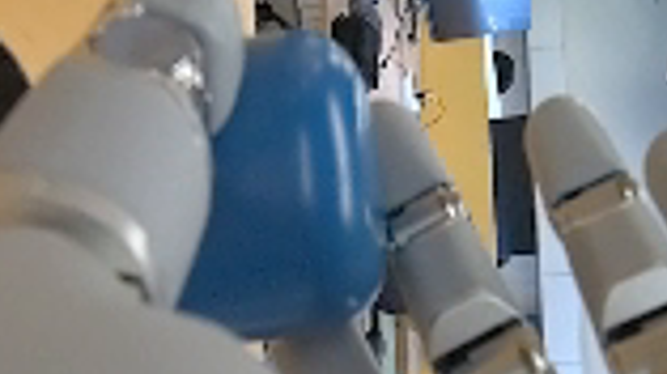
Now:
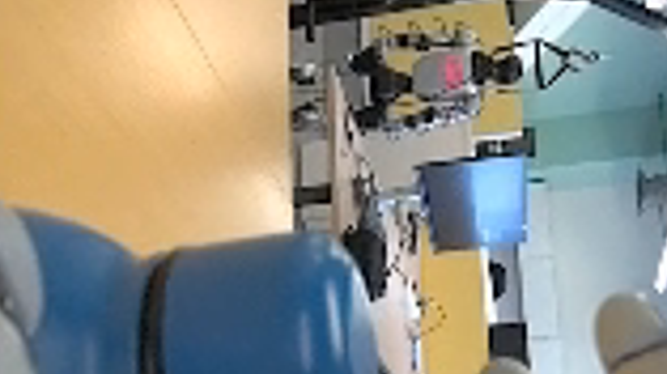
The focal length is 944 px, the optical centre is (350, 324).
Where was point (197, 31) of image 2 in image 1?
out of view
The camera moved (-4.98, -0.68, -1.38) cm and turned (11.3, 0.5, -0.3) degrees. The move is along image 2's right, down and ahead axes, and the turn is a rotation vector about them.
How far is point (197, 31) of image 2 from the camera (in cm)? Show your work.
Same point in image 1: out of view, so can't triangulate
Depth by eye ≈ 91.8 cm
